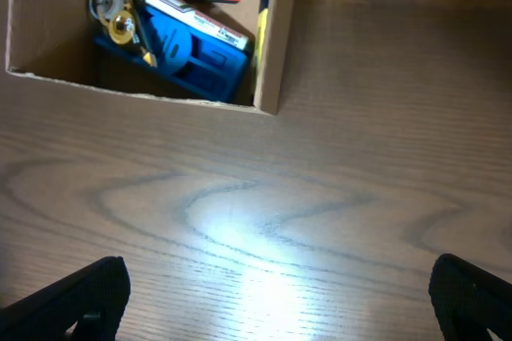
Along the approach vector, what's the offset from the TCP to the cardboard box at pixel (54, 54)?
20 cm

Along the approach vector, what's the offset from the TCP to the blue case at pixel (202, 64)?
23 cm

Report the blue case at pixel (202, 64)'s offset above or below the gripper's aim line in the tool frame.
Up 3 cm

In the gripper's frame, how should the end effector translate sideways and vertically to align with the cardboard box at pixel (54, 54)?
Left 19 cm / up 4 cm

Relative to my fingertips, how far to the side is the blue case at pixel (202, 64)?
Left 7 cm

